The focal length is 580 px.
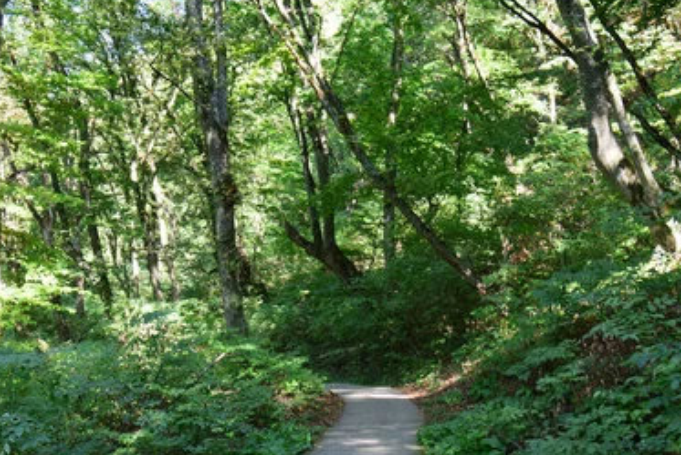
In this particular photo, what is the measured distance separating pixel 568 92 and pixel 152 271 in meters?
18.6

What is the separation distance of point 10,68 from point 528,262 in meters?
11.4

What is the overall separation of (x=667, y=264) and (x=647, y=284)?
0.82 metres

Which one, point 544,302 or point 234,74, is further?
point 234,74

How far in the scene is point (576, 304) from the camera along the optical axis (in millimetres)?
7793

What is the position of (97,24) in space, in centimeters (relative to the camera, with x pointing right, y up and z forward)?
(-623, 515, 1548)

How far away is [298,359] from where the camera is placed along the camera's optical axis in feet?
34.4

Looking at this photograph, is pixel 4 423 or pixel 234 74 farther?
pixel 234 74

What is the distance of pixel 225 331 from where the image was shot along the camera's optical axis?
32.0ft

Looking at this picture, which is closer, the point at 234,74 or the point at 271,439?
the point at 271,439

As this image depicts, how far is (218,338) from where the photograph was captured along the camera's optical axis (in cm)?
969

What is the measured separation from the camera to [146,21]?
1234 cm

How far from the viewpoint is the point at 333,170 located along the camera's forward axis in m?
24.2

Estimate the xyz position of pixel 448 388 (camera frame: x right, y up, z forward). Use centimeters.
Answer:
(215, -322, 1124)

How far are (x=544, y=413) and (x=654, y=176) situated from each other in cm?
473

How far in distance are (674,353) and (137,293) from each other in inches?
781

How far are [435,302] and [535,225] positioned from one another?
358cm

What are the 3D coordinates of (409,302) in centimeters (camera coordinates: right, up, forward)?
(192, -209, 1573)

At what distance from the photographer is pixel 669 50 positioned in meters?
13.7

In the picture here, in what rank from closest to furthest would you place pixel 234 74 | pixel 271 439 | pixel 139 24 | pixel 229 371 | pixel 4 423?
pixel 4 423 → pixel 271 439 → pixel 229 371 → pixel 139 24 → pixel 234 74

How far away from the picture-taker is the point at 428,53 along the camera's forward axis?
83.7 ft

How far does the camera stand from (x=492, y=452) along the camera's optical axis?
21.3 feet

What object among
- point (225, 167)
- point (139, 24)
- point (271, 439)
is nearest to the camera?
point (271, 439)
